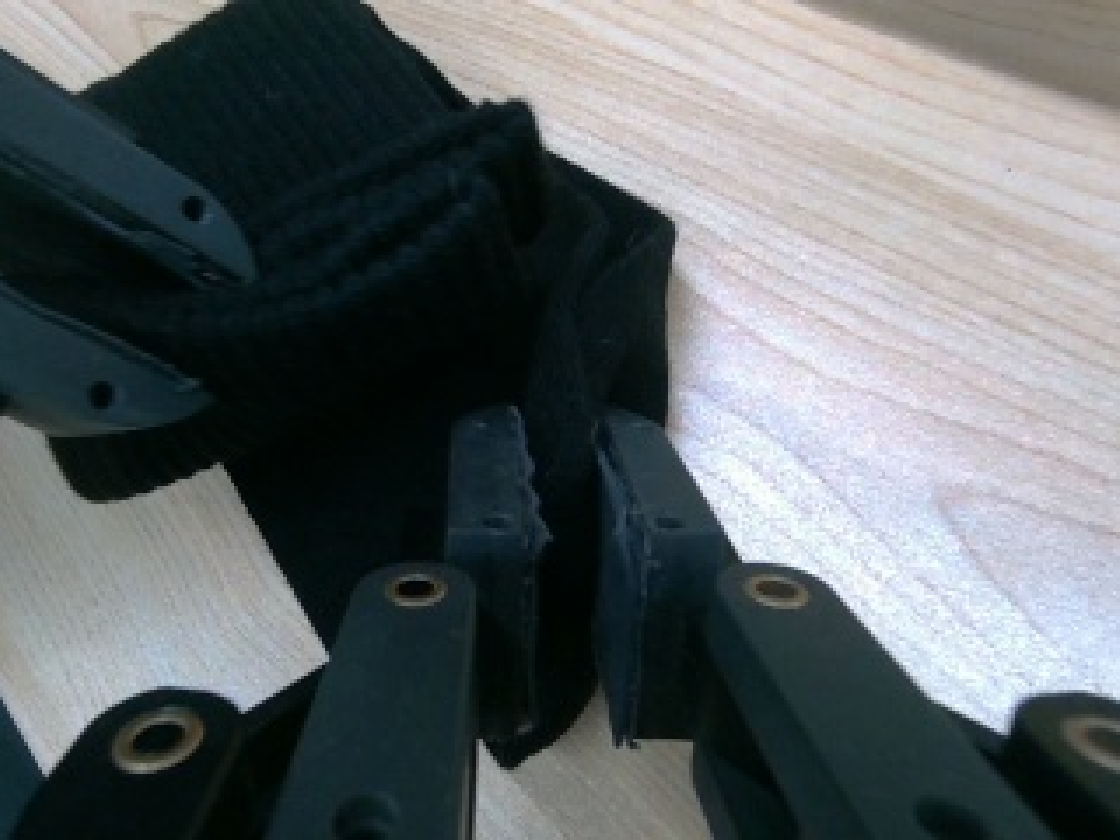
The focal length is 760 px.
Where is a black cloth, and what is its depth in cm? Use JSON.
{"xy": [456, 292], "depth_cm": 9.5}
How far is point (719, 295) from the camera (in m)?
0.129
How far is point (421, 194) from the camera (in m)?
0.091
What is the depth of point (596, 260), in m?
0.104
